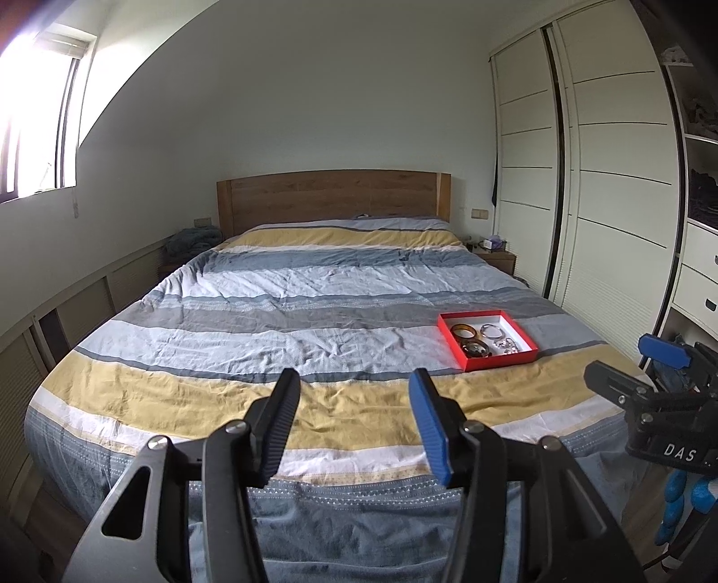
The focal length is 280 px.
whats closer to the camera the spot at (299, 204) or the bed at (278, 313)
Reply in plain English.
The bed at (278, 313), it seems.

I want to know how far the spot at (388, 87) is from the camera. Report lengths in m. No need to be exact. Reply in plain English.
1.73m.

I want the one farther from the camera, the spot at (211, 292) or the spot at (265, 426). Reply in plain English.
That's the spot at (211, 292).

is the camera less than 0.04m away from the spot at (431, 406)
nope

